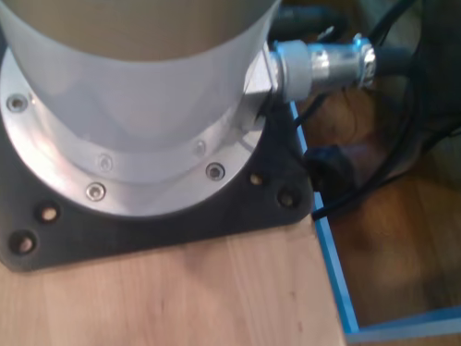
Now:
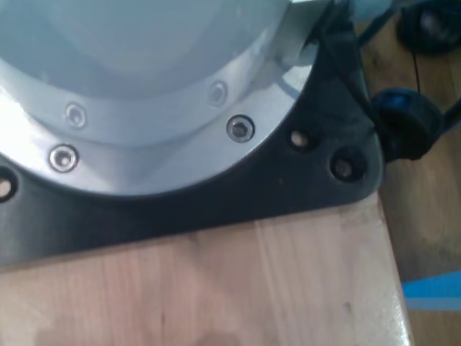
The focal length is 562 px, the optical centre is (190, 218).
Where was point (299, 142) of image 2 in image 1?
[256, 181]
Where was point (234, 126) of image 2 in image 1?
[210, 170]
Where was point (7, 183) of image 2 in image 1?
[54, 210]
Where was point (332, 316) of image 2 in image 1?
[281, 302]
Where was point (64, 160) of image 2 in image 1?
[95, 193]
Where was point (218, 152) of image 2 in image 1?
[200, 186]
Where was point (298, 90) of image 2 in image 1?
[253, 146]
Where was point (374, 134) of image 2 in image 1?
[307, 177]
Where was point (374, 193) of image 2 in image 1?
[308, 216]
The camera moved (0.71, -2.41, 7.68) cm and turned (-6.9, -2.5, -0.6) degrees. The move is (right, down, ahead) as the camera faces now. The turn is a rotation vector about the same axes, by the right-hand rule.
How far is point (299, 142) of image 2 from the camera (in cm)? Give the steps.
Match in image 1: (256, 181)
Lens distortion: small
Corrected for the turn = (256, 181) rotated by (6.9, 2.5, 0.6) degrees = (283, 113)
Disparity in y = 113 - 142 = -29 px
Pixels from centre = 113 - 218 = -105 px
Depth = (focal length * move down - pixels from centre * move ahead) / disparity = (562 * (-2.41) - (-105) * 7.68) / (-29) = (-1354.42 - (-806.4)) / (-29) = -548.02 / (-29) = 18.9 cm
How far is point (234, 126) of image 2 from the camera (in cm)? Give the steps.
Match in image 1: (210, 170)
Lens distortion: small
Corrected for the turn = (210, 170) rotated by (6.9, 2.5, 0.6) degrees = (236, 101)
Disparity in y = 101 - 126 = -25 px
Pixels from centre = 101 - 218 = -117 px
Depth = (focal length * move down - pixels from centre * move ahead) / disparity = (562 * (-2.41) - (-117) * 7.68) / (-25) = (-1354.42 - (-898.56)) / (-25) = -455.86 / (-25) = 18.2 cm
